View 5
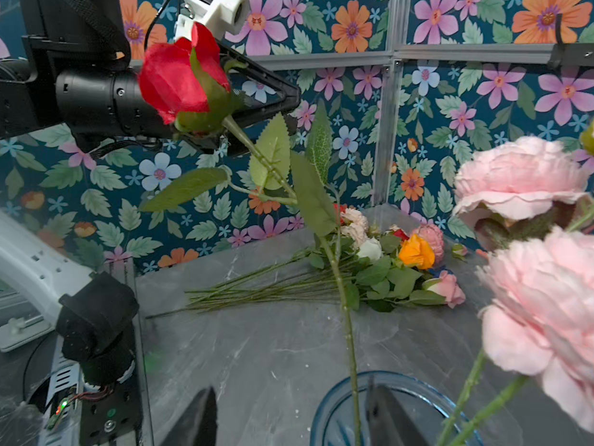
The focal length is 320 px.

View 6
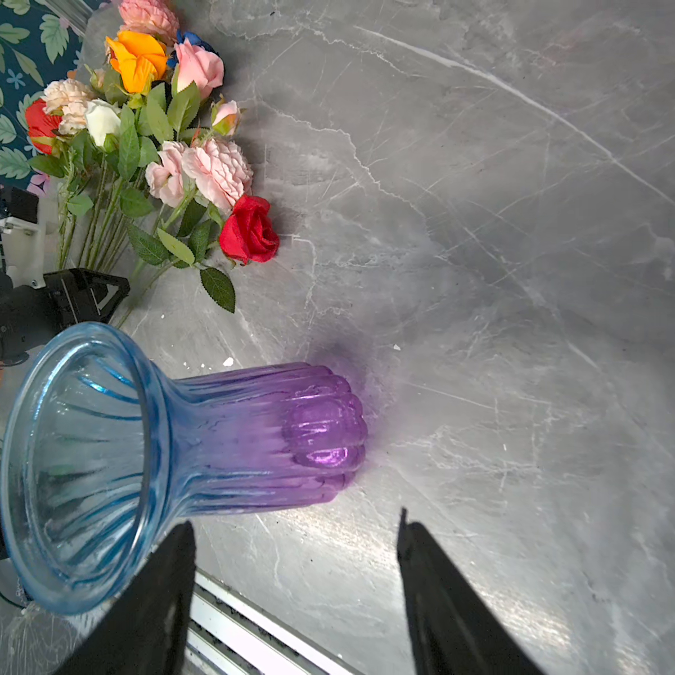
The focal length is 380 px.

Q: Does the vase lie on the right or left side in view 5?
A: right
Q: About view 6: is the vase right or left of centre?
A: left
